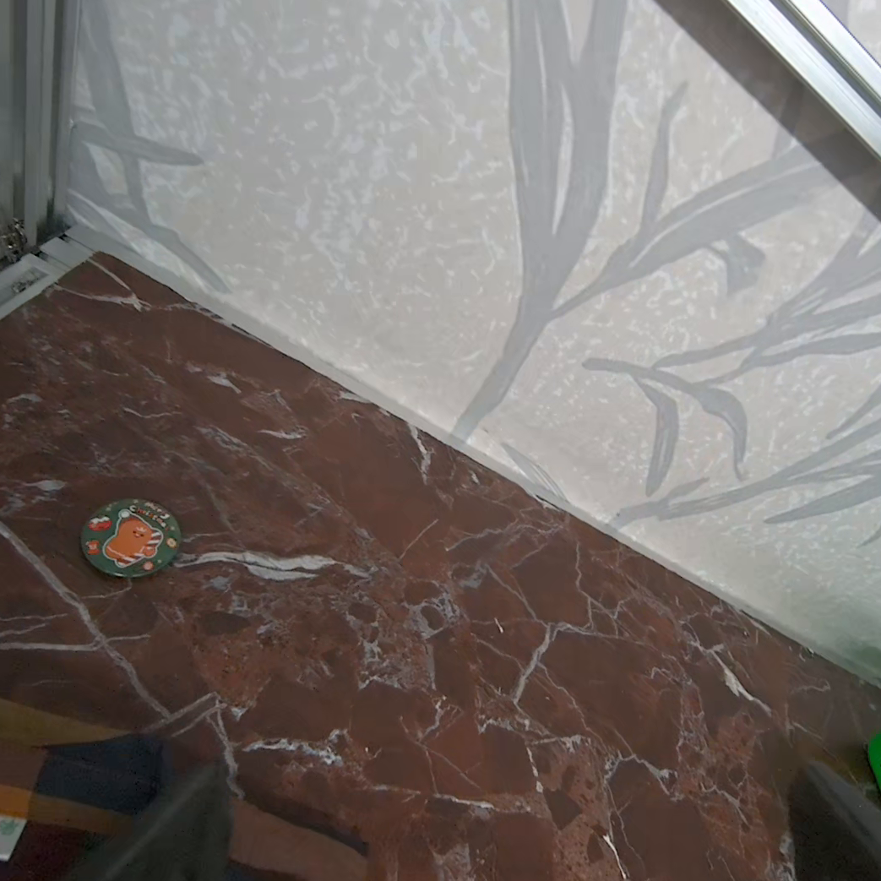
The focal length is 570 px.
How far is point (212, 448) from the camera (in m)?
0.406
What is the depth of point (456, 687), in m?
0.401
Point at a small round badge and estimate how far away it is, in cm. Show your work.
Location: (131, 531)
Endpoints: (131, 499), (131, 577)
Span in the image = 577 - 499 = 78 px
True span: about 4.6 cm
Distance from the camera = focal length * true span / span in the image = 570 * 4.6 / 78 = 33.6 cm
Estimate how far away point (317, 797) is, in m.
0.314
